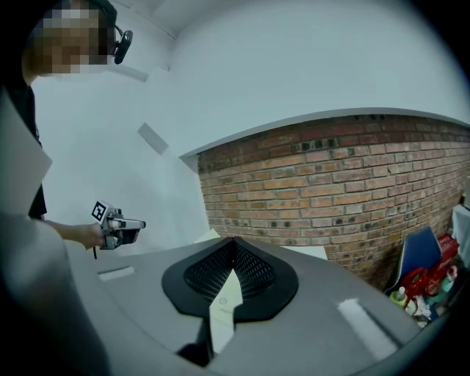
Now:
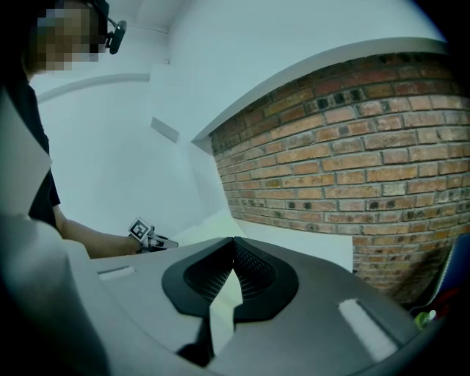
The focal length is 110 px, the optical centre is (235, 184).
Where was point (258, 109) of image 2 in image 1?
[252, 140]
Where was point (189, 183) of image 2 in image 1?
[172, 200]
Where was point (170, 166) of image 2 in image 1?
[152, 179]
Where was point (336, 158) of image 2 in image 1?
[311, 188]
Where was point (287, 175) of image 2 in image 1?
[271, 199]
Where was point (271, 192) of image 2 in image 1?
[255, 212]
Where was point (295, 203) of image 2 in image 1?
[277, 223]
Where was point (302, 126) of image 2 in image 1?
[287, 162]
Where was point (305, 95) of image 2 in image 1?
[293, 137]
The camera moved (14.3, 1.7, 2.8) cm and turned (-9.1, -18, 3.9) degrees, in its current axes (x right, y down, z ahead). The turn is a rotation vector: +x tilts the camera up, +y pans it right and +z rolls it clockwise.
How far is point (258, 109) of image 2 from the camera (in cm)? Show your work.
Same point in image 1: (252, 140)
Lens distortion: too large to triangulate
Depth ≈ 48.4 cm
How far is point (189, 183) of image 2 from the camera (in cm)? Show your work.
Same point in image 1: (172, 200)
Lens distortion: too large to triangulate
Depth ≈ 75.4 cm
